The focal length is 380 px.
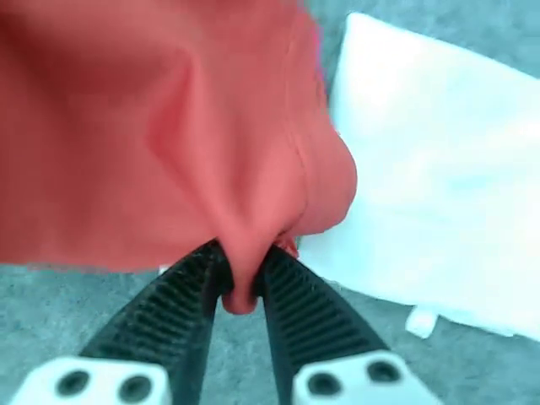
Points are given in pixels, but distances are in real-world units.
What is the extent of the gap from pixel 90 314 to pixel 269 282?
0.467ft

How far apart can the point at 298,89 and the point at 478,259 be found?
0.485ft

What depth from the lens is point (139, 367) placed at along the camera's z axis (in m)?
0.076

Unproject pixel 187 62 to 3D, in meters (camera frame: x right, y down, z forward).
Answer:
(-0.025, -0.044, 0.126)

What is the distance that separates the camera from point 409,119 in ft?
0.683

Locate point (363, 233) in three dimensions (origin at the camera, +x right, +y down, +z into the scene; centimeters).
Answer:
(5.1, 1.9, 20.1)

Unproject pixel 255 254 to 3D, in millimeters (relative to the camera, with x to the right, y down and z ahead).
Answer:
(-3, 18, 120)

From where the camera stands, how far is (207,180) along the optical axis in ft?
0.404

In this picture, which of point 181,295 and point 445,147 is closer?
point 181,295

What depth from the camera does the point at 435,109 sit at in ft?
0.693

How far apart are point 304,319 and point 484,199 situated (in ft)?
0.547

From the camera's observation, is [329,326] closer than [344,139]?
Yes

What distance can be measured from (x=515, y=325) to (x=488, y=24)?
0.592 ft

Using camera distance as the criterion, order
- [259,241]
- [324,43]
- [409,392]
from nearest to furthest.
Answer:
[409,392]
[259,241]
[324,43]

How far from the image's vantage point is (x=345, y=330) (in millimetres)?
89

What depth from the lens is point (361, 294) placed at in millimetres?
225

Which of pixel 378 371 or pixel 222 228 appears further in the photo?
pixel 222 228

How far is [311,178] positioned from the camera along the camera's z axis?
13.1 cm

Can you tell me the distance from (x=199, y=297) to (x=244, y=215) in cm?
3.2

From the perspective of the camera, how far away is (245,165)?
0.125 meters

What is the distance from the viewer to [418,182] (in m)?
0.206

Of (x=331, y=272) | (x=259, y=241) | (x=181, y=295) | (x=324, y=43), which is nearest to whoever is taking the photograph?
(x=181, y=295)
